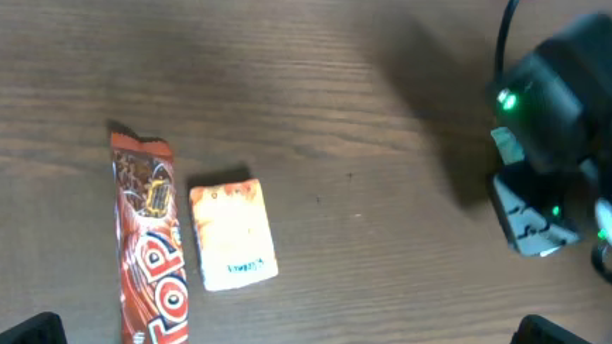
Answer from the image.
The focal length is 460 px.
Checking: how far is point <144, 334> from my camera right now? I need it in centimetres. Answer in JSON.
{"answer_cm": 30.4}
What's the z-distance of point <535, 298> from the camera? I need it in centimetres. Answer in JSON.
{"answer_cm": 43.1}
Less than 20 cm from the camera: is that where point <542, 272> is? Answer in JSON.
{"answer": false}
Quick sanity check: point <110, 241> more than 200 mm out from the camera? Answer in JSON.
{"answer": true}
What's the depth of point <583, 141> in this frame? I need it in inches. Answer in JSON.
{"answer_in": 9.3}
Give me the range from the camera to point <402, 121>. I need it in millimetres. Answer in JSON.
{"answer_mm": 437}
